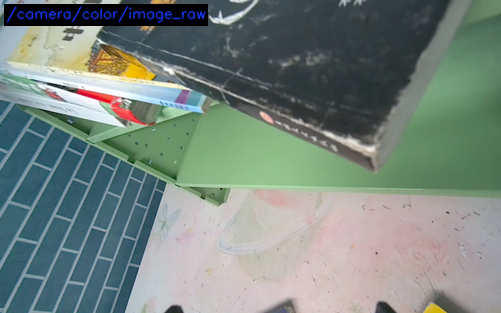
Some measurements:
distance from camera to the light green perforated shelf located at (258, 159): 35.1 cm
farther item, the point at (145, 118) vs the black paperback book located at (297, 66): the point at (145, 118)
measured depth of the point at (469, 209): 26.6 cm
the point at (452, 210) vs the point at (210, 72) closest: the point at (210, 72)
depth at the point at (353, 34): 8.3 cm
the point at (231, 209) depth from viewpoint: 54.0 cm
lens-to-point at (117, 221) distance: 72.9 cm
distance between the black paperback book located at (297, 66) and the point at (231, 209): 47.2 cm
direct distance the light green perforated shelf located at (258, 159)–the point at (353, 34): 27.2 cm
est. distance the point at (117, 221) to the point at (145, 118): 62.3 cm
